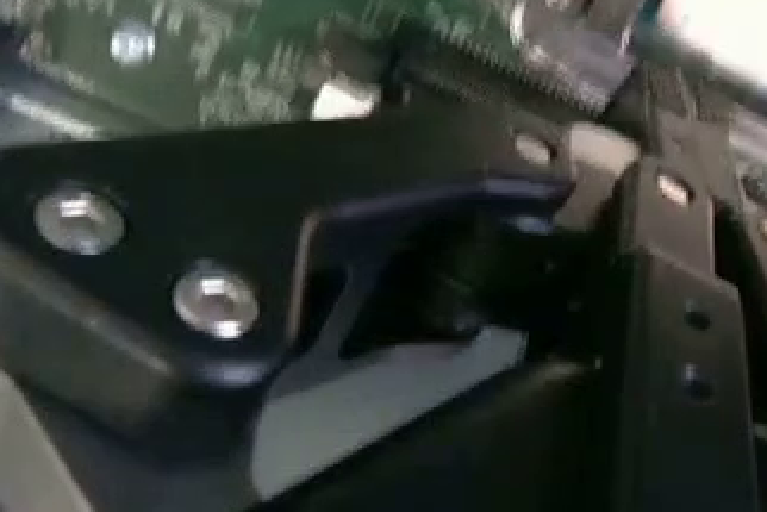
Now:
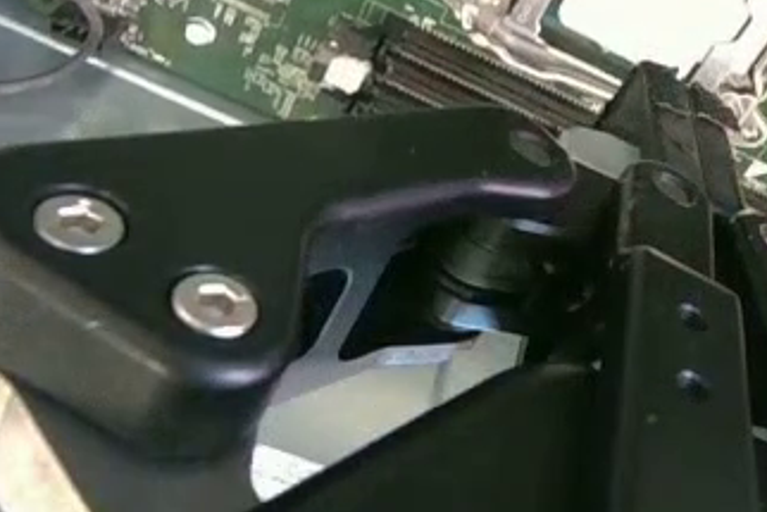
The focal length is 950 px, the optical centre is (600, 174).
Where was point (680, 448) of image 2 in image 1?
on the gripper
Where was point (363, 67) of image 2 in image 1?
[368, 94]
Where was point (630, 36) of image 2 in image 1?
[759, 51]
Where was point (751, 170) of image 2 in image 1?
out of view
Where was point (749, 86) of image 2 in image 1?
out of view
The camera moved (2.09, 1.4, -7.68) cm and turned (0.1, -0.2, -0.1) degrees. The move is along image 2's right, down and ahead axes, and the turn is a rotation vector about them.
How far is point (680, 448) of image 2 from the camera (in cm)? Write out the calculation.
Same point in image 1: it moves with the camera, so can't triangulate
Depth by eye ≈ 7.3 cm
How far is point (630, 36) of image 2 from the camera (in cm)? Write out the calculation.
Same point in image 1: (759, 51)
Lens distortion: small
Without the rotation = (759, 51) rotated by (-0.1, 0.2, 0.1) degrees = (763, 53)
Parallax in x = 763 − 630 = 133 px
Pixels from centre = 763 − 600 = 163 px
Depth = (focal length × move right − pixels from centre × move ahead) ÷ parallax = (950 × 2.09 − 163 × (-7.68)) ÷ 133 = (1985.5 − (-1251.84)) ÷ 133 = 3237.34 ÷ 133 = 24.3 cm
